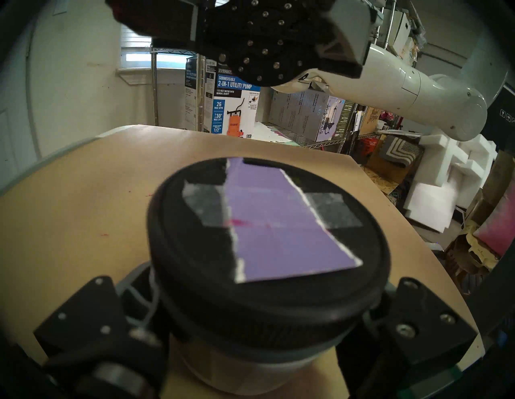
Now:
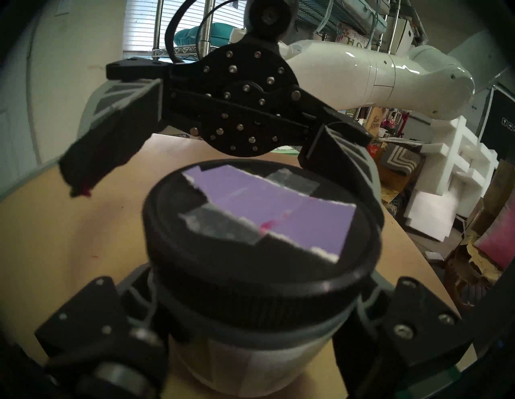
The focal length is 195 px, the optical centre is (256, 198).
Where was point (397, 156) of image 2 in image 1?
[396, 148]
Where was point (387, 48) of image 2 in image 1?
[384, 40]
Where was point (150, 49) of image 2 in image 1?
[148, 45]
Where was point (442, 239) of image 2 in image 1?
[442, 230]
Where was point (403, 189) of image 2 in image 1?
[402, 181]
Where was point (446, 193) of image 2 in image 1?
[445, 184]
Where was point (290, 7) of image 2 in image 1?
out of view
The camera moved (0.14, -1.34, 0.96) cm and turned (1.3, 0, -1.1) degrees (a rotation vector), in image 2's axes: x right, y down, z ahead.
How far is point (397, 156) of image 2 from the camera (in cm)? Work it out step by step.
Match in image 1: (396, 148)
Lens distortion: too large to triangulate
Estimated depth ≈ 165.4 cm
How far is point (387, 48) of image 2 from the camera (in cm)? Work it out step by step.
Match in image 1: (384, 40)
Lens distortion: too large to triangulate
Estimated depth ≈ 117.0 cm
